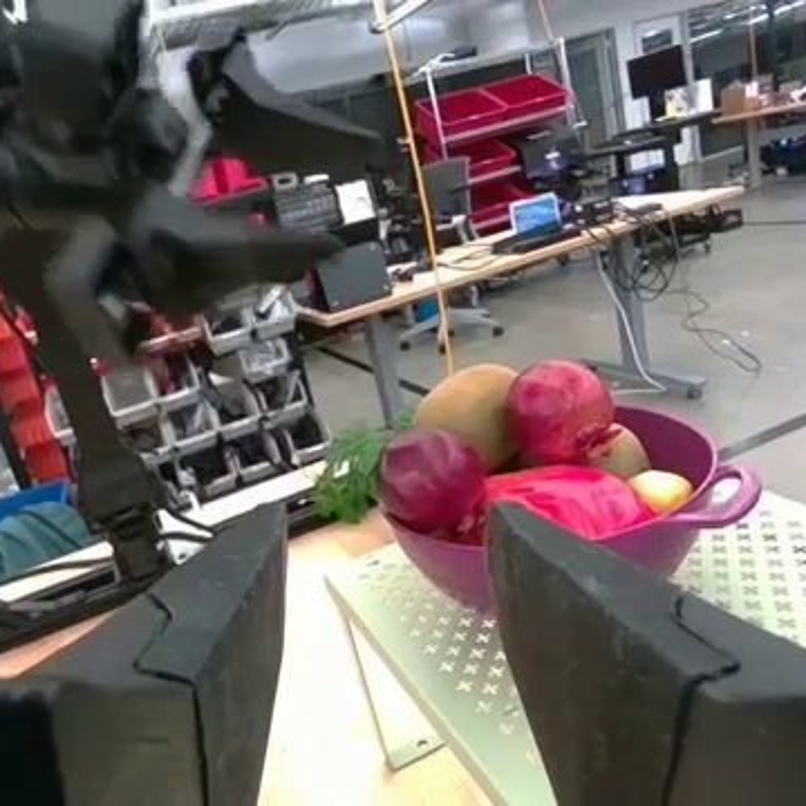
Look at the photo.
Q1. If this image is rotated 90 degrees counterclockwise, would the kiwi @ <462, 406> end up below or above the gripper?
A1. Above

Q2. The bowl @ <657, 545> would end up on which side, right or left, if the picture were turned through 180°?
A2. Left

